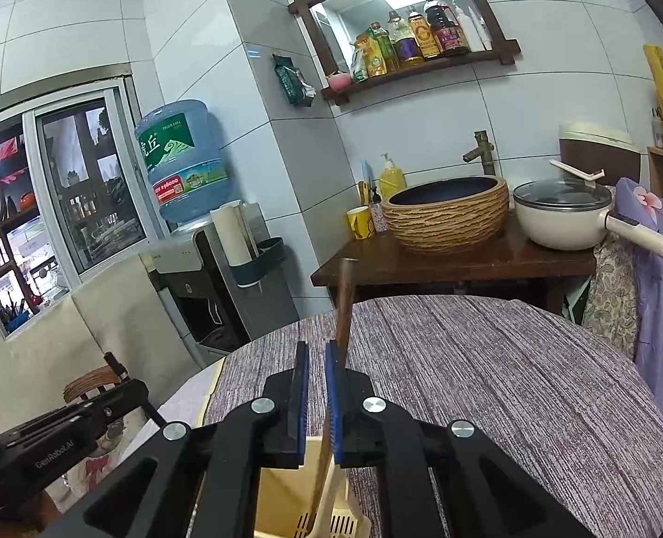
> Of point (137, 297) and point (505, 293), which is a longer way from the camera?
point (137, 297)
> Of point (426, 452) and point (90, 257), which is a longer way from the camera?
point (90, 257)
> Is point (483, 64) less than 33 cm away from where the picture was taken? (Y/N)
N
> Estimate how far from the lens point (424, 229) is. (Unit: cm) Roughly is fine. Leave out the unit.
67
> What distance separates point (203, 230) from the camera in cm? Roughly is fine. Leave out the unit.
72
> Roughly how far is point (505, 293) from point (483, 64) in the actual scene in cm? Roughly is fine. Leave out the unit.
77
